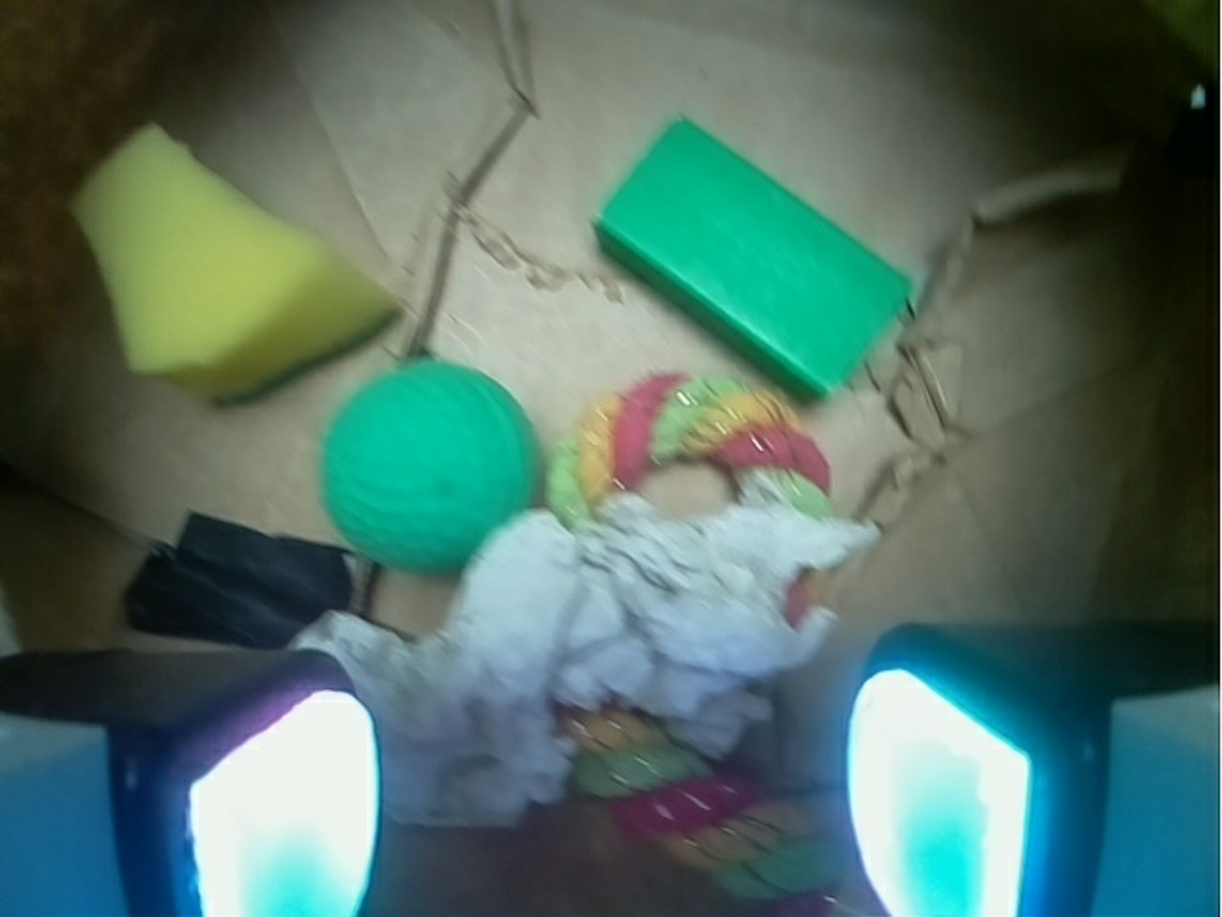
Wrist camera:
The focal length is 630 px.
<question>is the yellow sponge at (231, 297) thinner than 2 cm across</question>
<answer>No.</answer>
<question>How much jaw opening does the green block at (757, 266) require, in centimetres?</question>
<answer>Around 3.1 cm.</answer>
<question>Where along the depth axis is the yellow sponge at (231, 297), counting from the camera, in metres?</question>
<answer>Around 0.113 m.</answer>
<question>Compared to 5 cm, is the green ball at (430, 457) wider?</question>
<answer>No.</answer>
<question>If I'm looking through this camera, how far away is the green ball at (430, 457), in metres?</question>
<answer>Around 0.106 m.</answer>
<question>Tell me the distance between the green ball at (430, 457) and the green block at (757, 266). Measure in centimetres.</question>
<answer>Around 7.4 cm.</answer>
